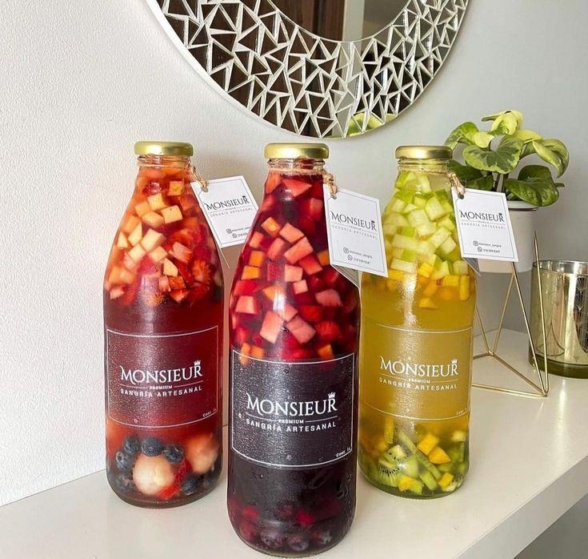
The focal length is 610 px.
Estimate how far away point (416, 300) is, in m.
0.66
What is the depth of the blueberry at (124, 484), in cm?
62.9
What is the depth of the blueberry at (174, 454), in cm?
62.5
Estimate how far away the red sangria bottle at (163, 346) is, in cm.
61.7
